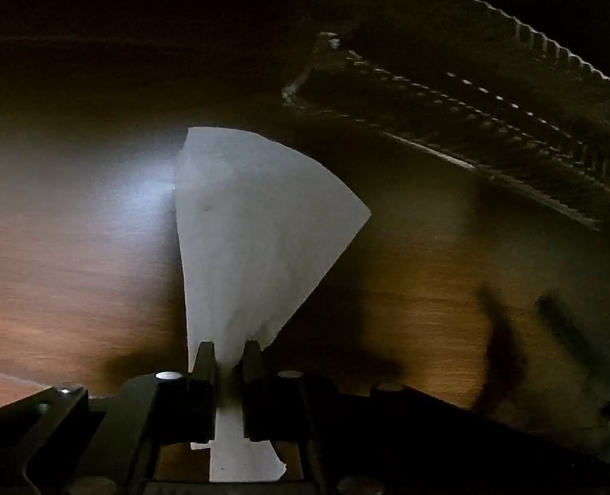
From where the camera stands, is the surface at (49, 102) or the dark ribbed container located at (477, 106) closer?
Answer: the surface at (49, 102)
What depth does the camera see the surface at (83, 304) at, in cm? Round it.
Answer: 13 cm
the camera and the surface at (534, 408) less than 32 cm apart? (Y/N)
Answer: Y
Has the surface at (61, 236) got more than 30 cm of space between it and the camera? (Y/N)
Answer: N
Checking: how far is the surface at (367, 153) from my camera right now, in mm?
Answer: 139 mm
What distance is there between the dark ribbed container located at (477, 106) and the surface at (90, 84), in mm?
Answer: 124 mm
